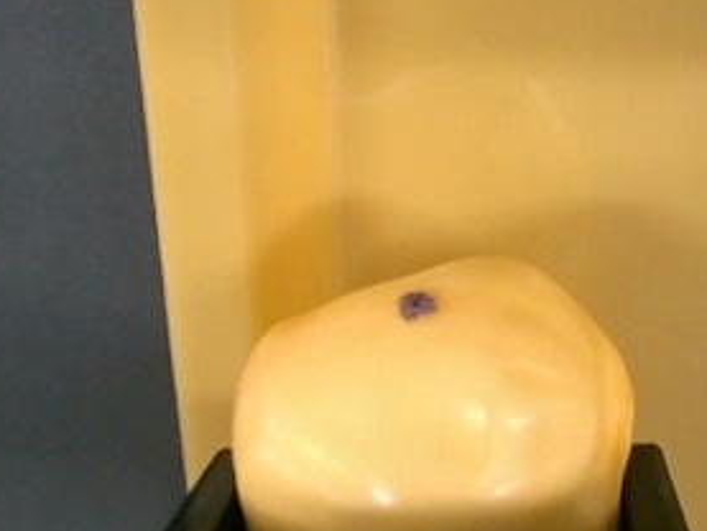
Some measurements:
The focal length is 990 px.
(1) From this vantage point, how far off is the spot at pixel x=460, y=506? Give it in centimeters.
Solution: Roughly 13.1 centimeters.
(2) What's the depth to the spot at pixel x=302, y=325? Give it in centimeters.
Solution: Roughly 14.8 centimeters from the viewpoint.
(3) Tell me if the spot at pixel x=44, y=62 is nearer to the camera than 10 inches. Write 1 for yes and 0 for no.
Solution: 1
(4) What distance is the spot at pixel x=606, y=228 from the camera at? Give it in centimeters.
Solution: The camera is 18.3 centimeters from the spot at pixel x=606, y=228.
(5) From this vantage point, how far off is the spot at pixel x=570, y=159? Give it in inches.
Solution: Approximately 7.0 inches.
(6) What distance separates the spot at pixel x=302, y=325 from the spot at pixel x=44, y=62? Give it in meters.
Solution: ~0.075 meters
